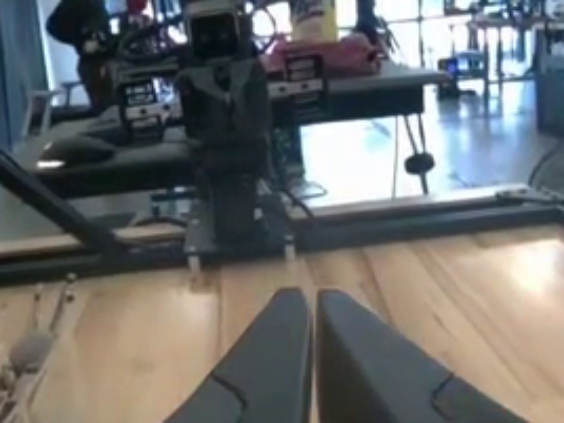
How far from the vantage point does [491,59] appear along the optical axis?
487.4cm

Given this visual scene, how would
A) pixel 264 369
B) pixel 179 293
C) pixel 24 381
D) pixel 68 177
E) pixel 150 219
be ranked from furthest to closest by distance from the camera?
pixel 68 177, pixel 150 219, pixel 179 293, pixel 24 381, pixel 264 369

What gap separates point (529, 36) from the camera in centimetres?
482.8

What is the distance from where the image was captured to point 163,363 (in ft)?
1.815

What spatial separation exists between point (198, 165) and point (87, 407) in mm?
324

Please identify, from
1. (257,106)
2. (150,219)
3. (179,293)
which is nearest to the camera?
(257,106)

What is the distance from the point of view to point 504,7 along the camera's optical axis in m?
4.785

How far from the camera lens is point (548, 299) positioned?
0.600m

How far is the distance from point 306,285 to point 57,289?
0.270 m

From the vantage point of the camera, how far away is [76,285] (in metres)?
0.737

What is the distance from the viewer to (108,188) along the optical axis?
1073mm

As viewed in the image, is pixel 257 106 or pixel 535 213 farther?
pixel 535 213

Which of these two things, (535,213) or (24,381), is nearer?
(24,381)

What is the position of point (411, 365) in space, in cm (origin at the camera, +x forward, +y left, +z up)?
(7.9, -1.5, -1.8)

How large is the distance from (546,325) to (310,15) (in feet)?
3.269

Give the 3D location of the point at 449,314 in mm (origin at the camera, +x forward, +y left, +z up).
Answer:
(589, -141, -88)

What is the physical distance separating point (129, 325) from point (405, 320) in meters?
0.248

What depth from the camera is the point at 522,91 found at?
4906mm

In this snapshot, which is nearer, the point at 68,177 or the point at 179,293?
the point at 179,293

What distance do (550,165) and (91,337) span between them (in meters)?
2.607

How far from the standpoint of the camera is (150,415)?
0.480m

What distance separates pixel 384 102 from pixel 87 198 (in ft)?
1.645

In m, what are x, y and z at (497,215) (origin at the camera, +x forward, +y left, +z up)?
(0.796, -0.246, -0.005)
